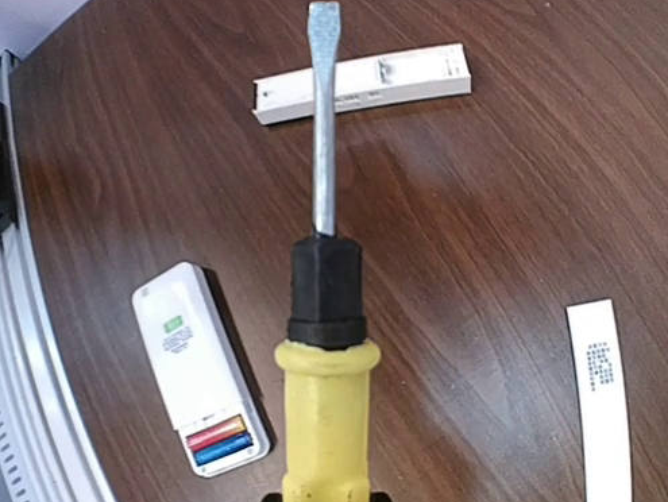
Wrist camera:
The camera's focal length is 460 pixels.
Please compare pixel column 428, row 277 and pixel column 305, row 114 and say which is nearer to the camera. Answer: Pixel column 428, row 277, it seems.
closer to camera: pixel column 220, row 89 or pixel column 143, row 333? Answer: Pretty sure it's pixel column 143, row 333.
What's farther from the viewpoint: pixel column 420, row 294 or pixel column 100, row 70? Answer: The more distant is pixel column 100, row 70.
